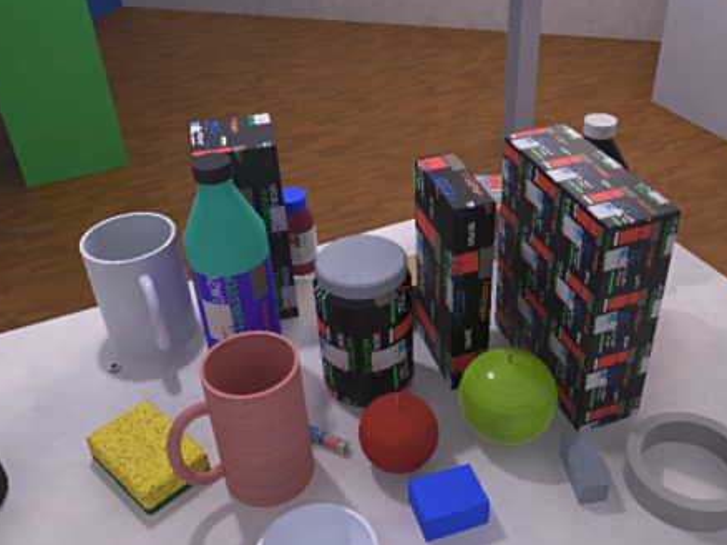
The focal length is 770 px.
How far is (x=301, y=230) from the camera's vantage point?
79.9cm

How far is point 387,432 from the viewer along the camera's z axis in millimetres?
572

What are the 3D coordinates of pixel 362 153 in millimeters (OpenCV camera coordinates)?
(-2, -394, 2547)

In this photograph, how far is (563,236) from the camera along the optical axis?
57.3 centimetres

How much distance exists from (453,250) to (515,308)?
132 mm

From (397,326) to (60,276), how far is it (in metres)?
1.658

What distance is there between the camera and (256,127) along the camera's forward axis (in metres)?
0.695

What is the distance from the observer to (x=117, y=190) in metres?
2.429

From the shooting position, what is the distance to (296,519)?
1.807ft

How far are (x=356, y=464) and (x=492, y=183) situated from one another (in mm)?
366

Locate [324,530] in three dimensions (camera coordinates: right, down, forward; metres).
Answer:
(-0.028, 0.186, 0.554)

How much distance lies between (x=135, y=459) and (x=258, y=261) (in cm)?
18.0

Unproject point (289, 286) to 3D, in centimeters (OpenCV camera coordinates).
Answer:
(-7.1, 1.4, 74.9)

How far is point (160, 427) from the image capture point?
62.7cm

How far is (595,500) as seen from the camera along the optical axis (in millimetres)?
568

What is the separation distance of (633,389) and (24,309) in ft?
5.585

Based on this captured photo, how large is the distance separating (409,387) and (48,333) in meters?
0.369

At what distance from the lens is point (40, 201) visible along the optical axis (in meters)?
2.394
